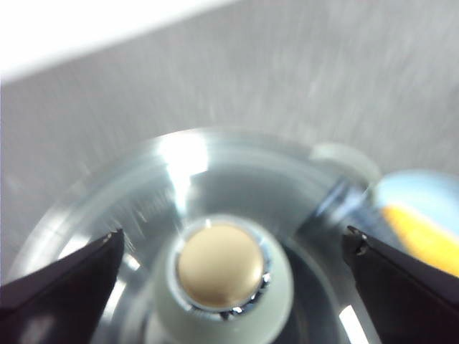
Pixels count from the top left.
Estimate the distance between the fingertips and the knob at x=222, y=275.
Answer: Around 2 cm
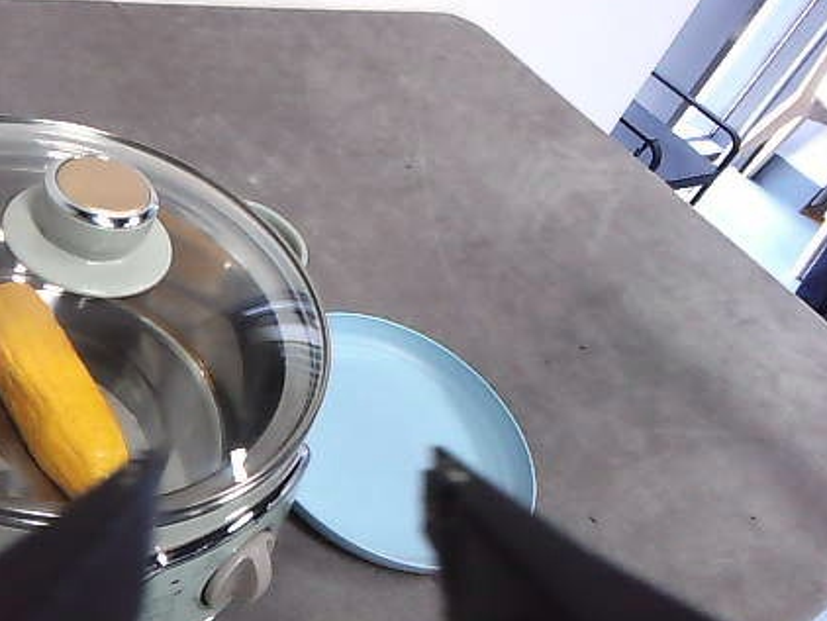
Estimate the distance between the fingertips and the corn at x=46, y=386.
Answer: Around 31 cm
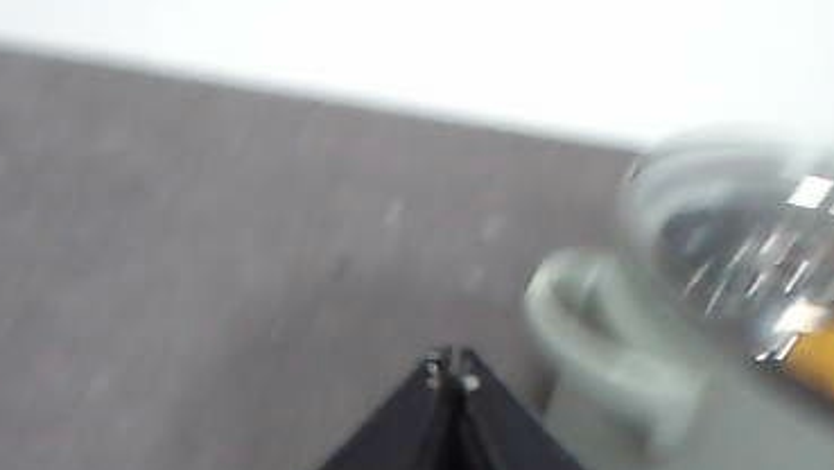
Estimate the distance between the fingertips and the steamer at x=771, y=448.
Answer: Around 18 cm
